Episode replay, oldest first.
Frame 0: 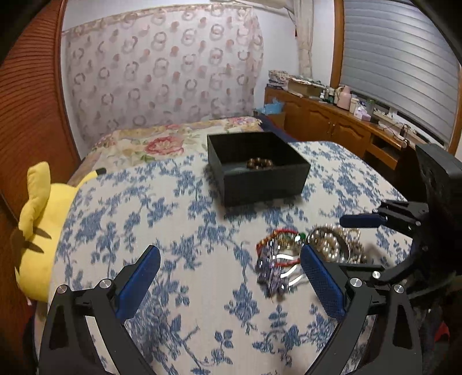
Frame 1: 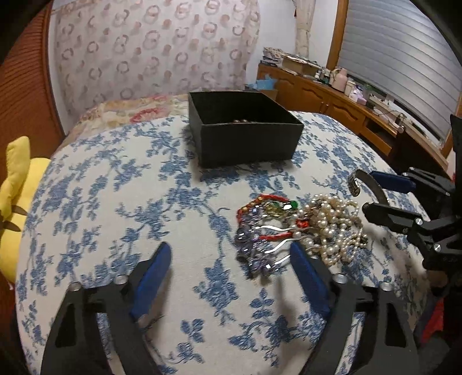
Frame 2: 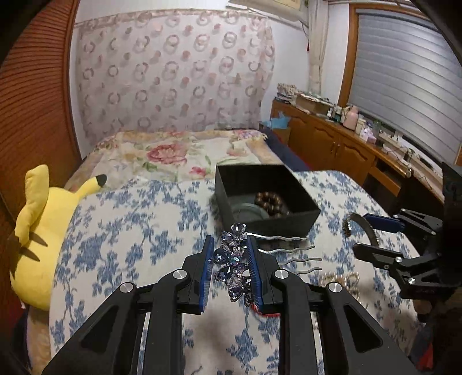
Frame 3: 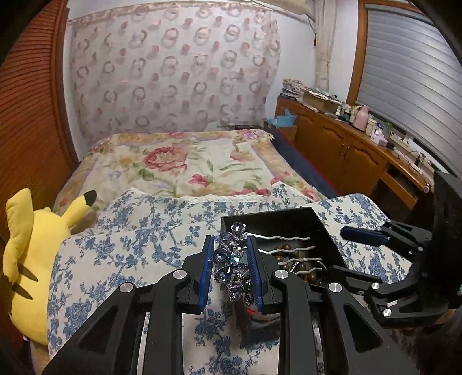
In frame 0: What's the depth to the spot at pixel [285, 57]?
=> 68.6 inches
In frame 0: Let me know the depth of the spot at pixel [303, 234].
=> 7.7 inches
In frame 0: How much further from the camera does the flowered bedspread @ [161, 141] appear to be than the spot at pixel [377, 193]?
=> 31.3 inches
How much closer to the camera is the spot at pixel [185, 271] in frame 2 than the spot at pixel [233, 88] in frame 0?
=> 70.2 inches
